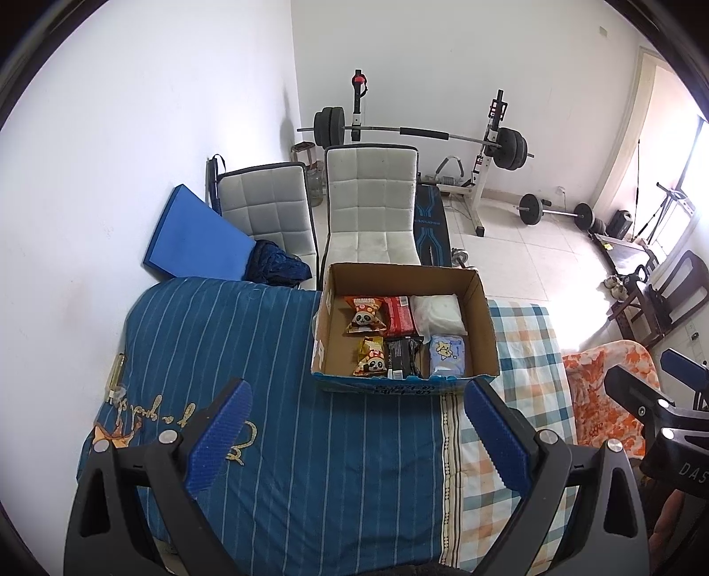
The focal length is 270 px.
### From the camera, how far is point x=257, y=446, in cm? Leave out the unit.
45.8

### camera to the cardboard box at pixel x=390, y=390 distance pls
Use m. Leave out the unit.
0.496

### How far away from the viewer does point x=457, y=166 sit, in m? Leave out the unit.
1.999

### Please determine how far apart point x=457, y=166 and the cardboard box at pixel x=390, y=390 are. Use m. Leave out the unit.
2.152

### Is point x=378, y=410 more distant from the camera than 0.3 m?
Yes

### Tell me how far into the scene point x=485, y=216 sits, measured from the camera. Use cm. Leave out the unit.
212.7

